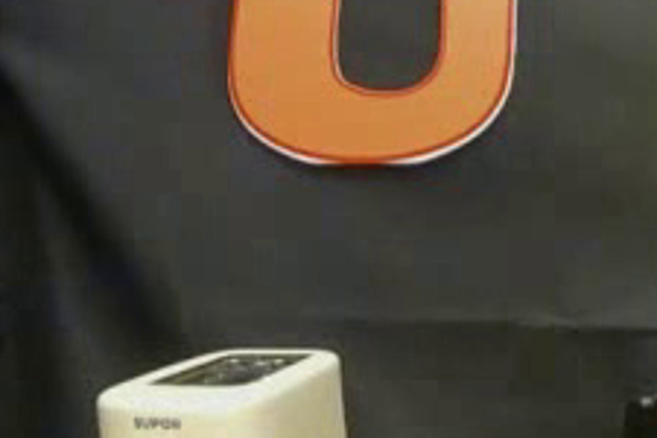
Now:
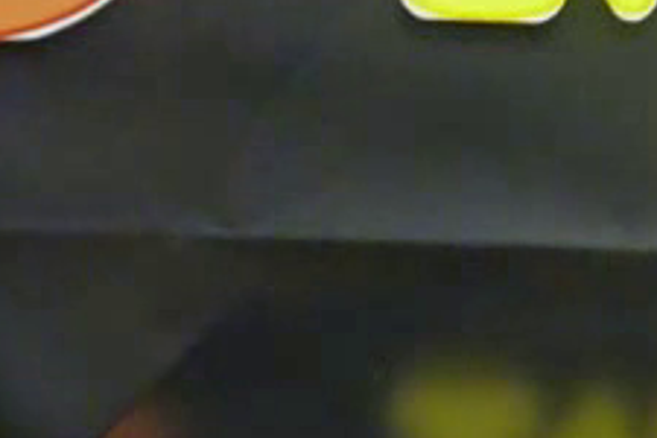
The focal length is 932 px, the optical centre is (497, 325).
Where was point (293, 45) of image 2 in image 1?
[620, 175]
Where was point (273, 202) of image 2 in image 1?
[617, 294]
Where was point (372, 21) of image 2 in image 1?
out of view
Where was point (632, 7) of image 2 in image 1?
out of view
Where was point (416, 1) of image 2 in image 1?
out of view
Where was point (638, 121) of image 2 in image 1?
out of view
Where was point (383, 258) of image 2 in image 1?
out of view
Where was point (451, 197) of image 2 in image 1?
out of view
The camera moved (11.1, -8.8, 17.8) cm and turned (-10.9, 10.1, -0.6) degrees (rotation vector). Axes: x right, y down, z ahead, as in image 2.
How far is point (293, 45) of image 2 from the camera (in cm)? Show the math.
Same point in image 1: (620, 175)
Lens distortion: too large to triangulate
Depth ≈ 57.2 cm
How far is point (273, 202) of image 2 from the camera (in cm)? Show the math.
Same point in image 1: (617, 294)
Lens distortion: too large to triangulate
Depth ≈ 59.6 cm
